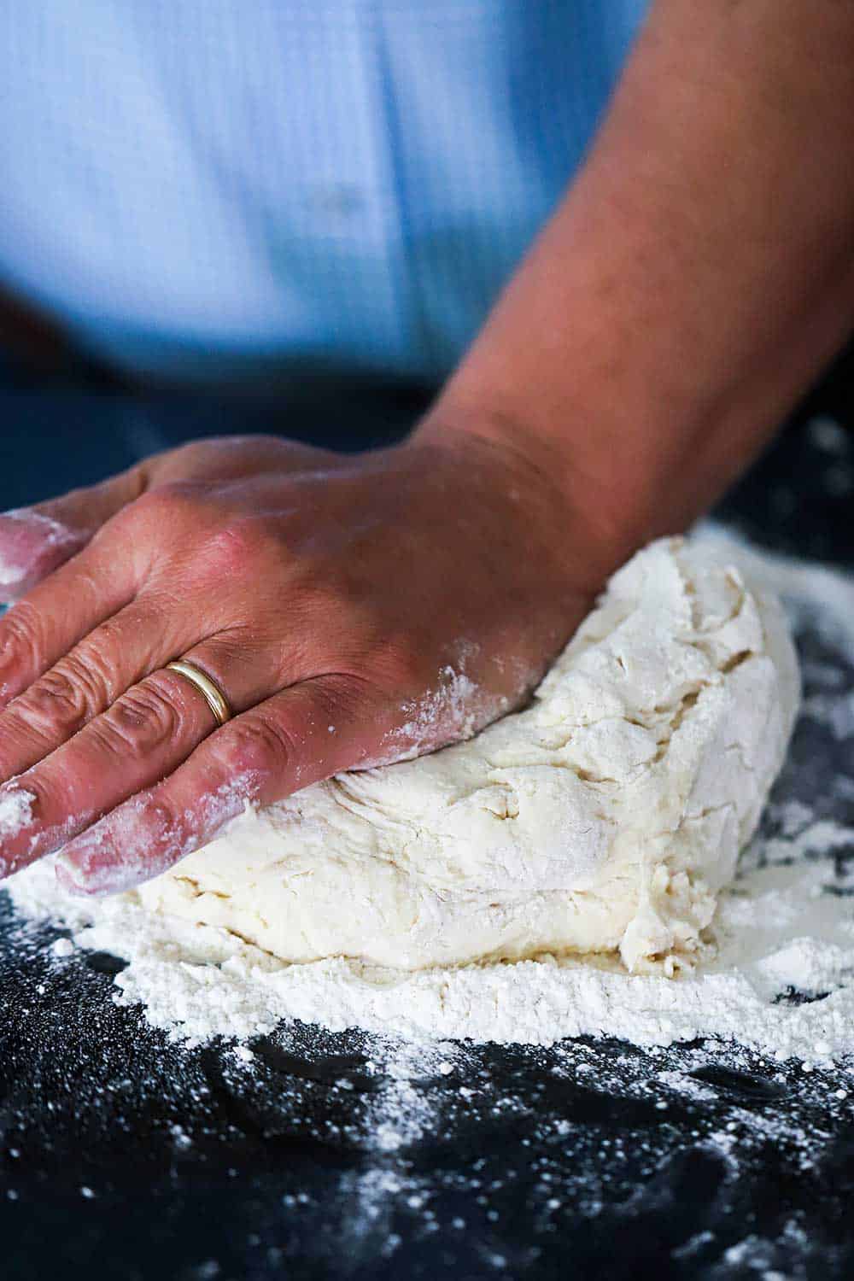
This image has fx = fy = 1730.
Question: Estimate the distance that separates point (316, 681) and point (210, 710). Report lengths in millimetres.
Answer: 25 mm

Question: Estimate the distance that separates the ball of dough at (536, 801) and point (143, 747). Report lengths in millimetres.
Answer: 89 mm

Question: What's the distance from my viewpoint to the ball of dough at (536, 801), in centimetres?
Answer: 39.0 cm

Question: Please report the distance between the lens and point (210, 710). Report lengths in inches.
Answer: 14.7 in

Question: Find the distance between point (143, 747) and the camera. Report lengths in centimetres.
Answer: 36.3 cm

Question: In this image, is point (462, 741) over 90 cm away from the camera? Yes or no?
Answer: no

